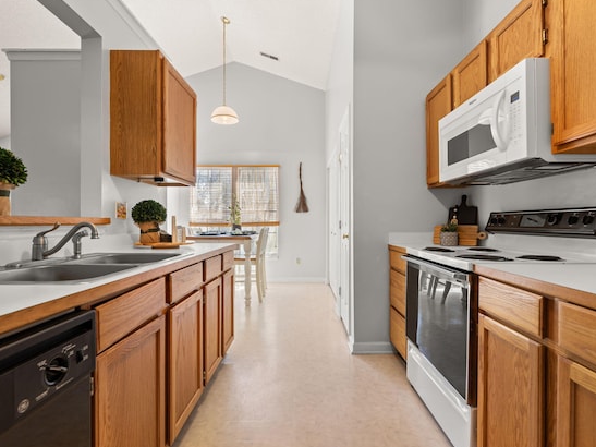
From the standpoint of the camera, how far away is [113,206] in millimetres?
2275

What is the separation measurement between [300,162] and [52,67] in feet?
13.4

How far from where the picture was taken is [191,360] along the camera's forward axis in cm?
175

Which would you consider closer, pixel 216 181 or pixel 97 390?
pixel 97 390

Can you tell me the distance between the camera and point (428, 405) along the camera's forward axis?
186 cm

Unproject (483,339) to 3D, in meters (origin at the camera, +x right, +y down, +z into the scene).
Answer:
(0.75, 0.47, 1.37)

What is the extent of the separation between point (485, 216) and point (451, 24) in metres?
1.58

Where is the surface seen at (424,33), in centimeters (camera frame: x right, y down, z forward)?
(102, -153, 277)

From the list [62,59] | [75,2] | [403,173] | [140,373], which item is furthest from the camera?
[403,173]

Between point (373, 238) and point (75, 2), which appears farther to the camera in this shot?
point (373, 238)

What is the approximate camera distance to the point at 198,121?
601cm

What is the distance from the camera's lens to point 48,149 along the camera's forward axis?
7.22ft

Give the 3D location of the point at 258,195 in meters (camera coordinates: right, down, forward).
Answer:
(-0.67, -0.48, 5.96)

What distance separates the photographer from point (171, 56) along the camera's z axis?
17.6 feet

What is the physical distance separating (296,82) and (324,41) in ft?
5.39

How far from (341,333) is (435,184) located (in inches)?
63.7

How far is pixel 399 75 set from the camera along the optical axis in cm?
278

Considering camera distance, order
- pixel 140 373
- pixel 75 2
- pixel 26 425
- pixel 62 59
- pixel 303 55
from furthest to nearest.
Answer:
pixel 303 55, pixel 62 59, pixel 75 2, pixel 140 373, pixel 26 425

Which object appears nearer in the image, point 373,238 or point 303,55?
point 373,238

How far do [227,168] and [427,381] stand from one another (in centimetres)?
486

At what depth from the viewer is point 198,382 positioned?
191cm

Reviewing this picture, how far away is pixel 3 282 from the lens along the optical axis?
99cm

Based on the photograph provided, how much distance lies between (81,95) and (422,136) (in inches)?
95.4
